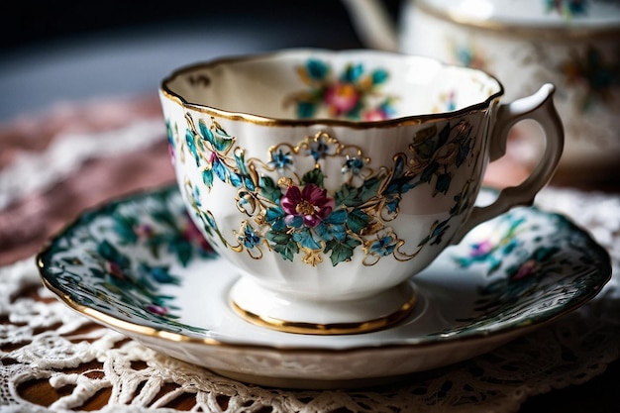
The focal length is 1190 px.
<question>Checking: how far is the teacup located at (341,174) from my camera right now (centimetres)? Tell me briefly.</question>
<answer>The teacup located at (341,174) sits 27.6 centimetres from the camera.</answer>
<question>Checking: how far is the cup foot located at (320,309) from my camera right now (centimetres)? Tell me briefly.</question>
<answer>The cup foot located at (320,309) sits 30.1 centimetres from the camera.</answer>
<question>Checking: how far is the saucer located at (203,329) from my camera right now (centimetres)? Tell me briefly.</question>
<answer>The saucer located at (203,329) sits 29.9 centimetres from the camera.</answer>
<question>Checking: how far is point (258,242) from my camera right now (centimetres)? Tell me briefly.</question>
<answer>Point (258,242) sits 28.8 centimetres from the camera.</answer>
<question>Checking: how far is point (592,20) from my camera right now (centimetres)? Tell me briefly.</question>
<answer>Point (592,20) sits 39.1 centimetres from the camera.</answer>
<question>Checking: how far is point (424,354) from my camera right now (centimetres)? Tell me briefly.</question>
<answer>Point (424,354) sits 26.1 centimetres from the camera.</answer>
